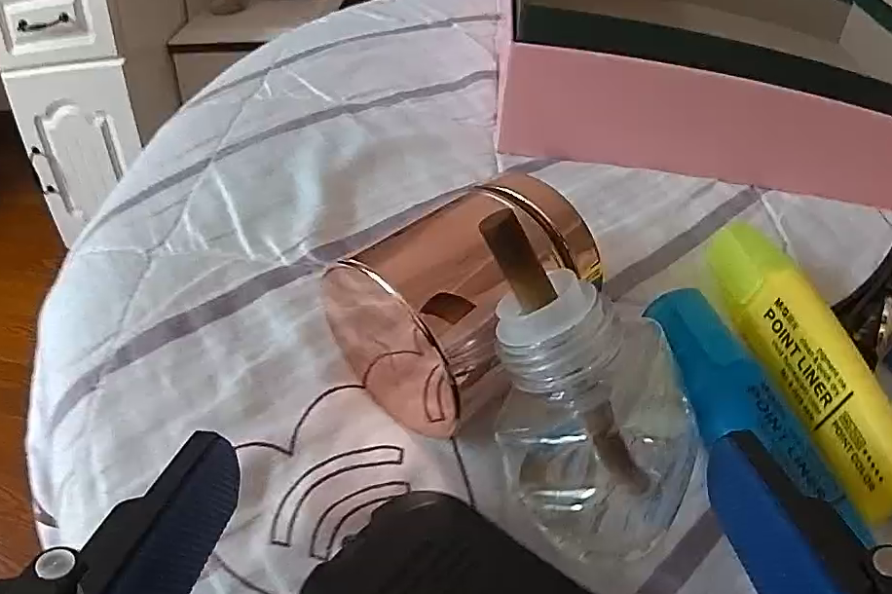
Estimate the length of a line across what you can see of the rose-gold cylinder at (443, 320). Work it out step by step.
True span ≈ 6.4 cm
Edge pixels: (353, 371), (592, 237)
Apparent span = √((592 − 353)² + (371 − 237)²) = 274 px
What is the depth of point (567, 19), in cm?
18.9
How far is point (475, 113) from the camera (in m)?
0.240
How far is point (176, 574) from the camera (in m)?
0.078
